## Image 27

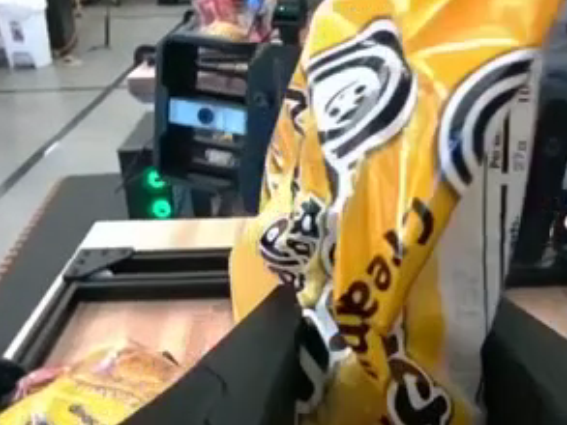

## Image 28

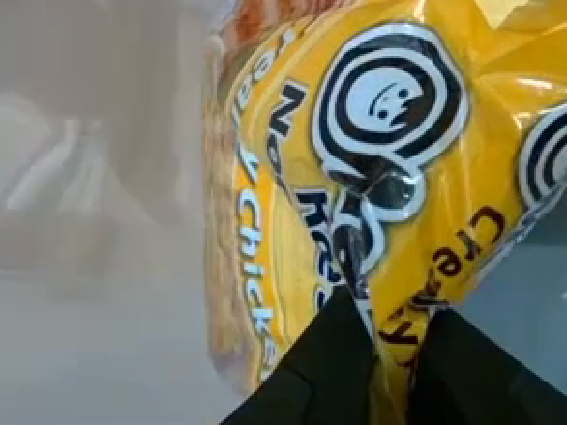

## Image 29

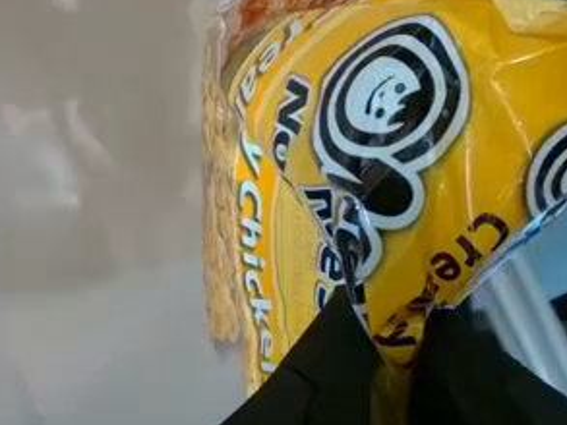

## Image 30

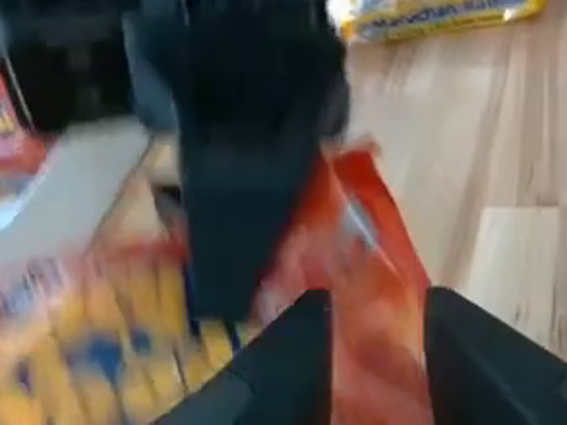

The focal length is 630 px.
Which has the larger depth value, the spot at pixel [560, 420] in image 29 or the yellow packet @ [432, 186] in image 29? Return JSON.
{"estimate": "yellow packet @ [432, 186] in image 29"}
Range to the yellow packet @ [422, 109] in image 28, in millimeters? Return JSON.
{"estimate_mm": 83}
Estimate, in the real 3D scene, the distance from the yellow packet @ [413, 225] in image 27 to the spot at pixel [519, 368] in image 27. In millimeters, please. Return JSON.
{"estimate_mm": 22}
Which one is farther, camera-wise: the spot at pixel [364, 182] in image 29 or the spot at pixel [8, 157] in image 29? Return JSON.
{"estimate": "spot at pixel [8, 157] in image 29"}
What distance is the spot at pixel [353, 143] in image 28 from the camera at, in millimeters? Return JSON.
{"estimate_mm": 89}
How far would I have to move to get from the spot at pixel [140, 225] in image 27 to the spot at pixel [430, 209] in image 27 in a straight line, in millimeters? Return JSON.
{"estimate_mm": 785}
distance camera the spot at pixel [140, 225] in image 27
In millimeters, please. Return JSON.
{"estimate_mm": 831}
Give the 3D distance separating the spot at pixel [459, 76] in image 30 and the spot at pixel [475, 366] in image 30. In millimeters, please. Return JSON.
{"estimate_mm": 312}
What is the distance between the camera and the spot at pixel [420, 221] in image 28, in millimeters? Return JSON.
{"estimate_mm": 83}
